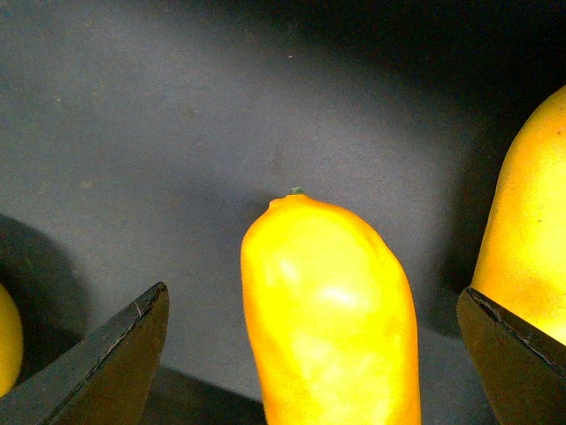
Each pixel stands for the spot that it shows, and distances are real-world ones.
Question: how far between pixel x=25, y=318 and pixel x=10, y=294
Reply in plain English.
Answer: Estimated: 1.3cm.

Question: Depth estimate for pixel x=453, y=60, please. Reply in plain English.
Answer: It's roughly 15.5cm from the lens.

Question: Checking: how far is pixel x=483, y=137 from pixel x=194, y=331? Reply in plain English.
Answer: It's about 16.0cm.

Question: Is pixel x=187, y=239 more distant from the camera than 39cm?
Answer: no

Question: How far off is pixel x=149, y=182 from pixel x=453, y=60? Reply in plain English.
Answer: ~14.6cm

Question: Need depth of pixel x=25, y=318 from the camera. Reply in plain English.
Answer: Approximately 16.1cm.

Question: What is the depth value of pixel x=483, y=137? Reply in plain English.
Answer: Pixel x=483, y=137 sits about 15.9cm away.

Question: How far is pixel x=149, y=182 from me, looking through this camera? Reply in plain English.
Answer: Close to 15.7cm.

